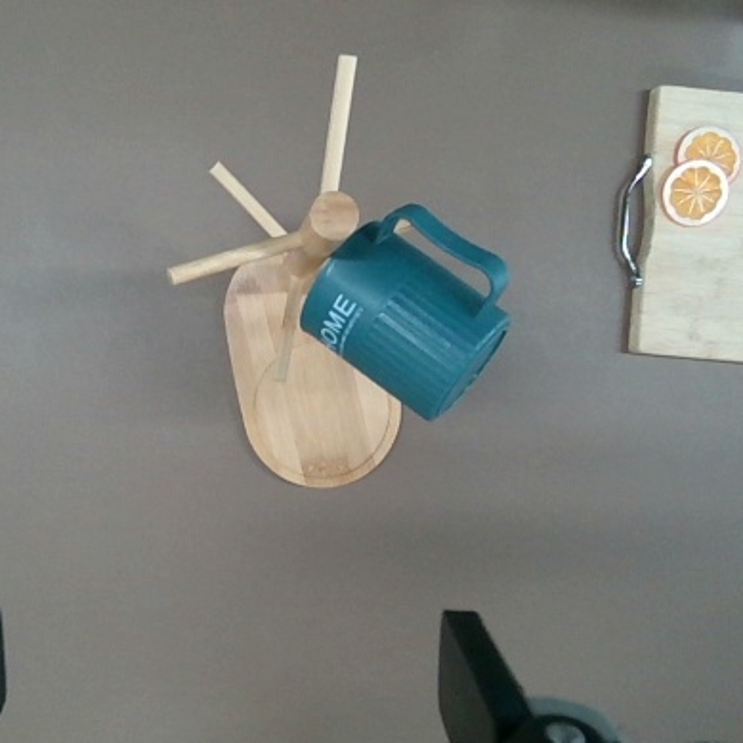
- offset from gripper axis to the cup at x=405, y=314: Right 3 inches / up 3 inches.
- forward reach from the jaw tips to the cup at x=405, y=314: 10 inches.
